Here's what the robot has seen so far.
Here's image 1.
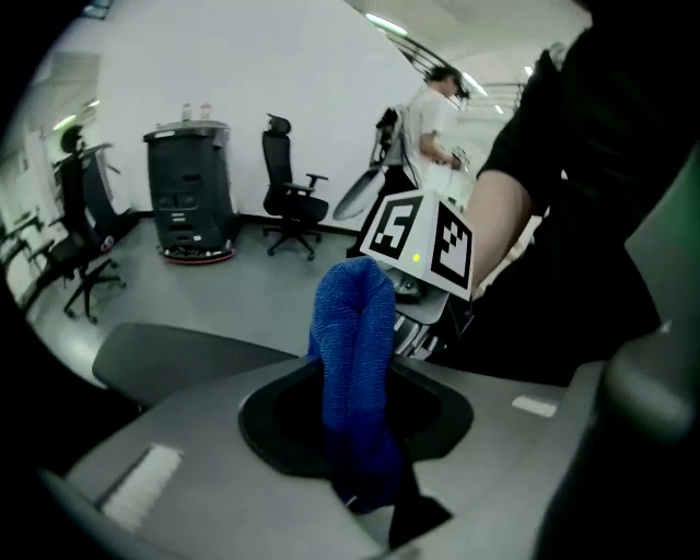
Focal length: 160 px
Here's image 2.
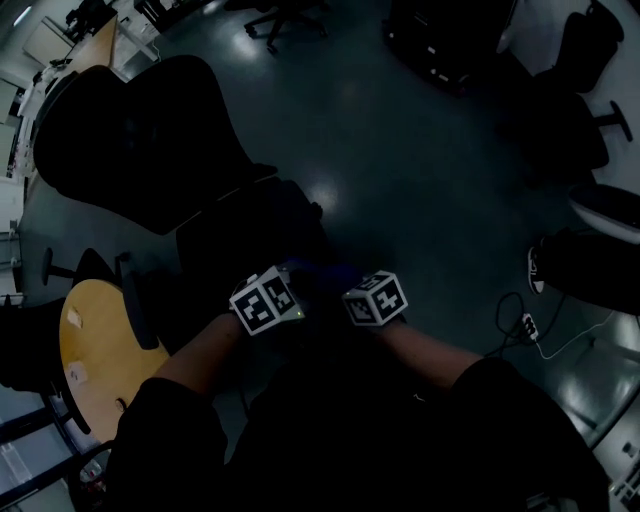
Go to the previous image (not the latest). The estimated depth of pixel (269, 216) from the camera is 5.7 feet.
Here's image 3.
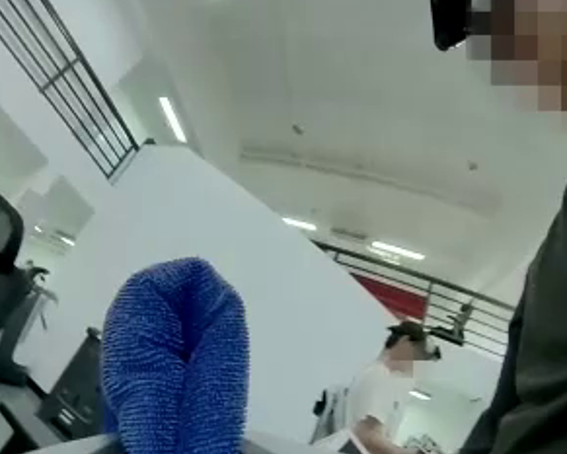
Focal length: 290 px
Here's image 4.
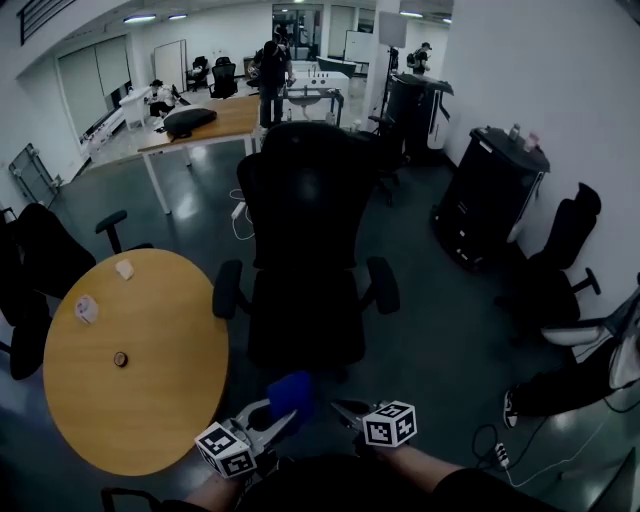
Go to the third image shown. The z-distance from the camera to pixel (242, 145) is 22.5 feet.
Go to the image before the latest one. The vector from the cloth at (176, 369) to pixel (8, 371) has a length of 10.4 feet.
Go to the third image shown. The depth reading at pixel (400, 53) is 13.9 feet.
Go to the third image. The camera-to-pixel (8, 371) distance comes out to 5.5 feet.
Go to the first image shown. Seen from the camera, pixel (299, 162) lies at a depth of 4.7 feet.
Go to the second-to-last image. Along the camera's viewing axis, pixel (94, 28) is 10.0 feet out.
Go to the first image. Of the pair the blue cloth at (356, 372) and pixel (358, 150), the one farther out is pixel (358, 150).
